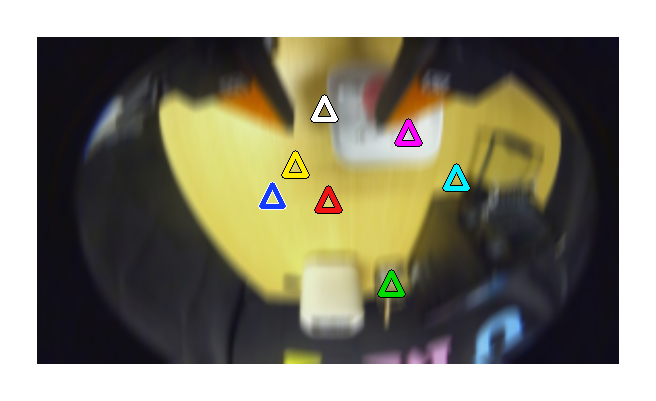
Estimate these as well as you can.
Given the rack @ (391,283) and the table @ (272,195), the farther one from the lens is the rack.
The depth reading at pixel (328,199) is 288 mm.
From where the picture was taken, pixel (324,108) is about 192 mm away.
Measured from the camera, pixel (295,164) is 246 mm away.
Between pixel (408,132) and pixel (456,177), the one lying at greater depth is pixel (456,177).
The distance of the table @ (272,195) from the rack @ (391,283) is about 379 mm.
